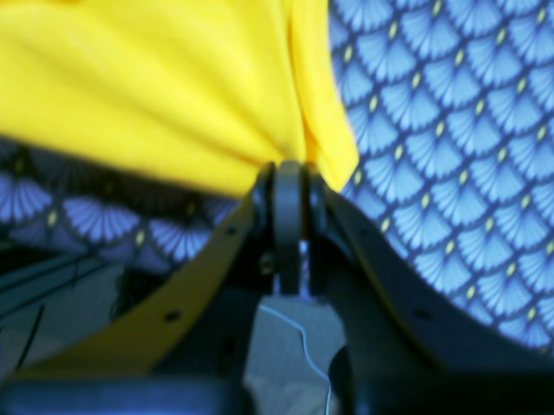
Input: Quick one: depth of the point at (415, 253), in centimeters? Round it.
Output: About 16 cm.
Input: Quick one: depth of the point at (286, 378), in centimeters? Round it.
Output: About 92 cm.
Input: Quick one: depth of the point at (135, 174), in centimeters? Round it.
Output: About 15 cm.
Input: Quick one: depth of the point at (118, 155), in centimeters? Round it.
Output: About 14 cm.
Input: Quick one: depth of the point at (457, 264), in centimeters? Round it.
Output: About 17 cm.
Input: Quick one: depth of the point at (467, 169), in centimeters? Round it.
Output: About 16 cm.
